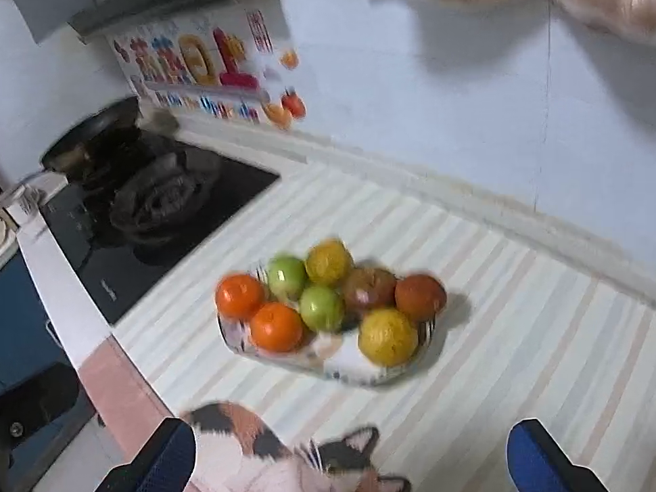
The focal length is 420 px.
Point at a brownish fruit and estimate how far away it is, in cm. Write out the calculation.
Position in the image: (418, 295)
Opposite edges: (402, 279), (437, 314)
Apparent span = sqrt((437 - 402)**2 + (314 - 279)**2) = 49 px
Physical span ~ 5.2 cm
Depth = focal length * physical span / apparent span = 420 * 5.2 / 49 = 44.6 cm
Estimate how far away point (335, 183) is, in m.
0.697
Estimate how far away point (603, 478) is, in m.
0.345
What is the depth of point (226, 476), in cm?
42.8
